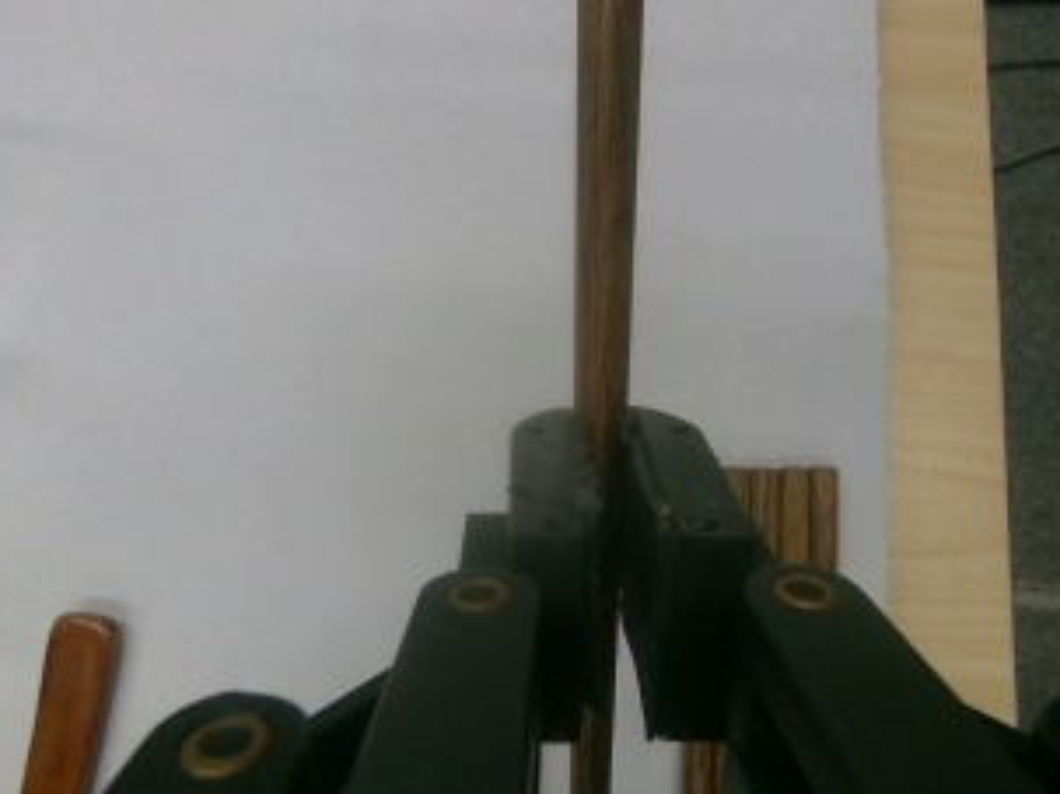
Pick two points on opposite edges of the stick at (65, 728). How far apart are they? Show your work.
Real size ≈ 1.5 cm
Edges: (36, 723), (98, 734)
Size in the image = √((98 - 36)² + (734 - 723)²) = 63 px
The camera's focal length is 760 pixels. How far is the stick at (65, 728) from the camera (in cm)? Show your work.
Depth = focal length · real size / size in the image = 760 · 1.5 / 63 = 18.1 cm
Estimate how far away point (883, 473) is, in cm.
19.0
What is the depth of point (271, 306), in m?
0.206
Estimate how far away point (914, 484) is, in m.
0.208
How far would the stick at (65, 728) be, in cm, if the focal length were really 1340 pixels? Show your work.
Depth = focal length · real size / size in the image = 1340 · 1.5 / 63 = 31.9 cm
